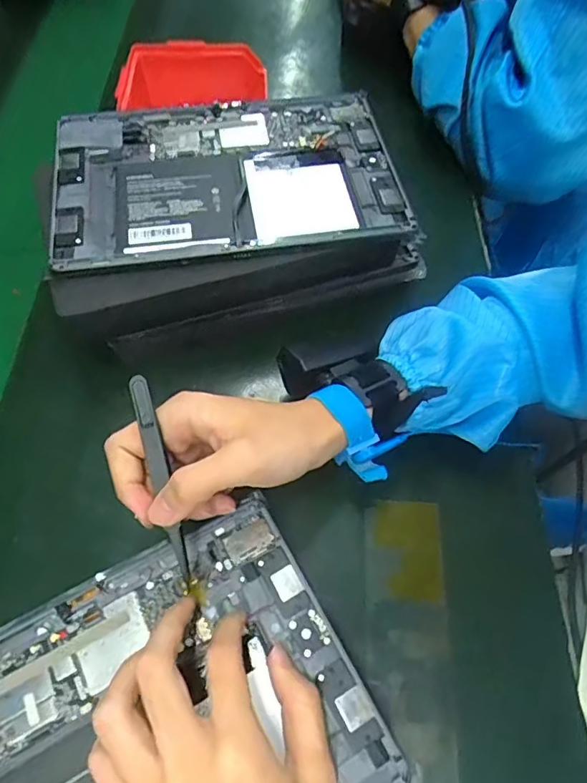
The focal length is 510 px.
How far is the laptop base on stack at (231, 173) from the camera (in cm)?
39.6
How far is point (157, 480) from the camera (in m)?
0.265
